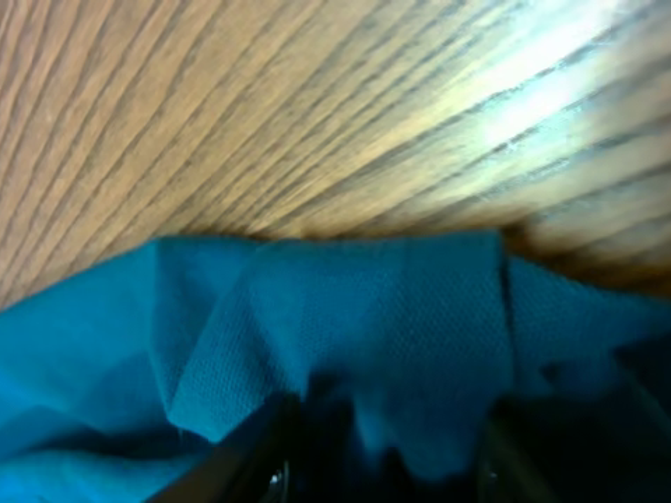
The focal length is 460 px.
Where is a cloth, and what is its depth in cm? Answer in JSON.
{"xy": [115, 372], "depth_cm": 17.5}
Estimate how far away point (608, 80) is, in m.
0.083
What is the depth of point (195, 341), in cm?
12.4
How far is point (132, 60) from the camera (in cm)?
13.8
